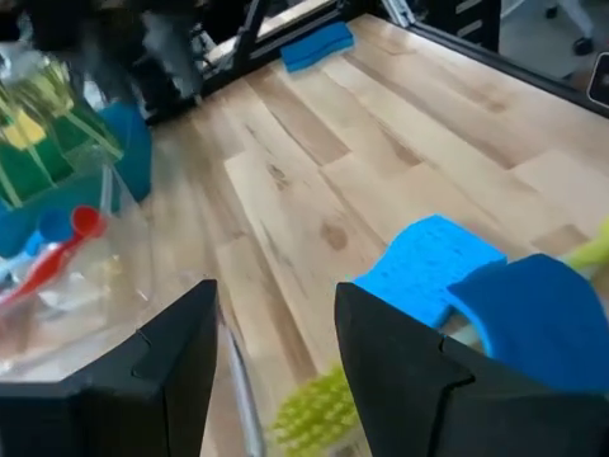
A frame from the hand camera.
In the image, to move the lighter blue sponge seen at x=437, y=253 to the yellow-green brush seen at x=317, y=418, is the direction down or up?
Answer: Down.
To avoid a collision with the yellow-green brush seen at x=317, y=418, should the gripper sidestep left or right?
Answer: Left.
to avoid bumping into the lighter blue sponge seen at x=437, y=253, should the gripper go left or right?
Answer: Left.
